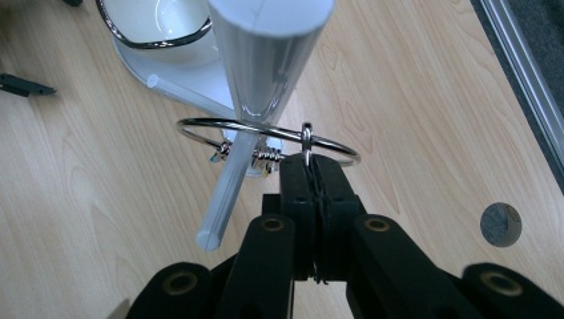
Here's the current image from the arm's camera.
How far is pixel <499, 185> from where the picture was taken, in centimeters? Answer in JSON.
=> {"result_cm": 32.1}
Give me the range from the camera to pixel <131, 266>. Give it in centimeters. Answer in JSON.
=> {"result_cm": 27.9}
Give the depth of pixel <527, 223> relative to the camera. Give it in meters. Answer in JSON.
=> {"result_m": 0.321}
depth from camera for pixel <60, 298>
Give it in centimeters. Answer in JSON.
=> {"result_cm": 27.1}
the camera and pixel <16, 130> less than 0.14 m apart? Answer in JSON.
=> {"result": false}
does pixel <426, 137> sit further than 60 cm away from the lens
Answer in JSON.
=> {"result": false}
